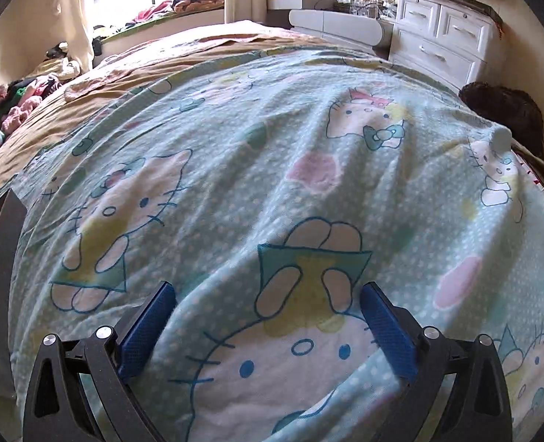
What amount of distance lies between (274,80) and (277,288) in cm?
24.0

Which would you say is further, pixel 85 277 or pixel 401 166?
pixel 401 166

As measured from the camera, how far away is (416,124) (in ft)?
0.524

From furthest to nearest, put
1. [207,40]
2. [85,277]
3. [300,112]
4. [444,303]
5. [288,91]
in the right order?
[207,40] → [288,91] → [300,112] → [85,277] → [444,303]

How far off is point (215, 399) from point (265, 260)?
6.5cm

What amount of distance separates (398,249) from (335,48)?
1.504 ft

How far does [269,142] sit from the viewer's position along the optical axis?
149mm

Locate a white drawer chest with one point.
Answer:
[443,34]

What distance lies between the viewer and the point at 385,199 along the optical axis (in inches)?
4.78

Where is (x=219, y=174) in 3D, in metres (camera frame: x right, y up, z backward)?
(-0.032, 0.029, -0.135)

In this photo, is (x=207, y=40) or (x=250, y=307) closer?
(x=250, y=307)

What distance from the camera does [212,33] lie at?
0.697m

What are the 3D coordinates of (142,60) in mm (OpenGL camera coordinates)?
(-402, 506, -490)

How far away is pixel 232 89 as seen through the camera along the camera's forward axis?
222 mm

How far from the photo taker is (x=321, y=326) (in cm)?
8.8

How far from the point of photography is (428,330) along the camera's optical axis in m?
0.062

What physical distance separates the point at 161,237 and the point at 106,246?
0.133ft

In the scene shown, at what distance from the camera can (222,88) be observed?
22.7cm
